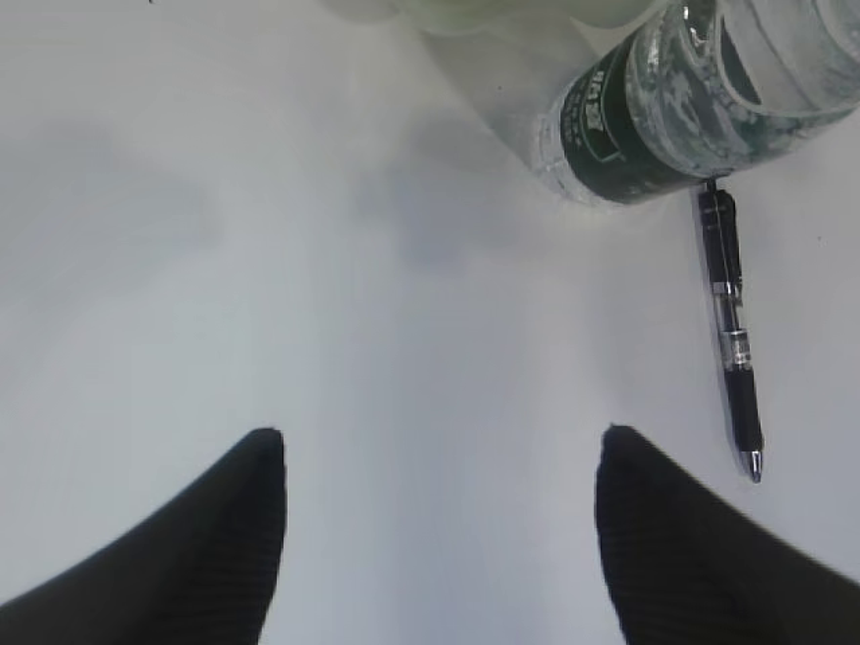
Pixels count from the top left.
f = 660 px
Question: How far do the fingertips need to slide left or right to match up with the bottle at [720, 86] in centimeters?
Answer: right 7.3 cm

Question: How far forward is the bottle at [720, 86], measured from the fingertips along where the gripper points in centimeters?
Answer: 8.2 cm

Question: Check: the pen at [718, 211] lies to the left of the end effector? True or false?
Answer: false

